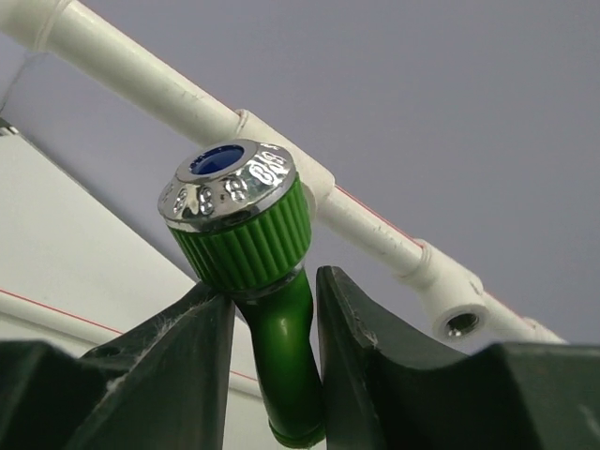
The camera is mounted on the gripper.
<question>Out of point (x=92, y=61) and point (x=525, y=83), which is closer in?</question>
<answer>point (x=92, y=61)</answer>
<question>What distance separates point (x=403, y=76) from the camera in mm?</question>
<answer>581 millimeters</answer>
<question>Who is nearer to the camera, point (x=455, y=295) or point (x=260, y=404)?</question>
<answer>point (x=455, y=295)</answer>
